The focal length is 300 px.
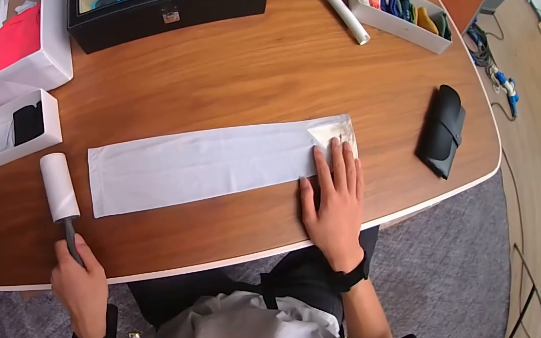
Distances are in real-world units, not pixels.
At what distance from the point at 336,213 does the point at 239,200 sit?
0.145 meters

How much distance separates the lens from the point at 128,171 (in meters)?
0.414

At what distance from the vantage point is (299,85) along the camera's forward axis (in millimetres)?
483

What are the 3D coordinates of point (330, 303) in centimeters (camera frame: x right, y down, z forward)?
(14.2, 27.3, 57.9)

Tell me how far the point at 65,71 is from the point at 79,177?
191mm

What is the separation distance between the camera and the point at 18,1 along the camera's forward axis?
0.410 metres

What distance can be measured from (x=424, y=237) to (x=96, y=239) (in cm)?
127.9

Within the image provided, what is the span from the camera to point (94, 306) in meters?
0.318

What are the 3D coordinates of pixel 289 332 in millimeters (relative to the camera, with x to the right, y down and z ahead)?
(40, 217, 364)

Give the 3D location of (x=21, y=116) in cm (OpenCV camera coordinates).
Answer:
(-42.5, -9.9, 38.4)

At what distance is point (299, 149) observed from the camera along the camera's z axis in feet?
1.518

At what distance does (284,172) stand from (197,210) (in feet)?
0.463

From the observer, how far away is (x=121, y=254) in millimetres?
398

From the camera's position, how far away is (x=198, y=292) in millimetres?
584

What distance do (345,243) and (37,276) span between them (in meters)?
0.525

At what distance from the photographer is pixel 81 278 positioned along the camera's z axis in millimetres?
319

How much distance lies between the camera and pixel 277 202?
44.9 cm
